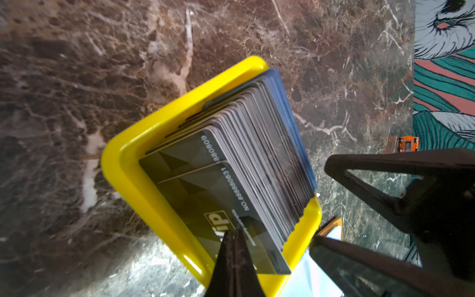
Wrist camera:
> Which thirds line would the yellow tray at (126, 149) have to cross the centre of the frame to reach: left or right?
Right
> Suppose the marble at (98, 61) gets nudged to the left in the picture; would it end up more centred?
No
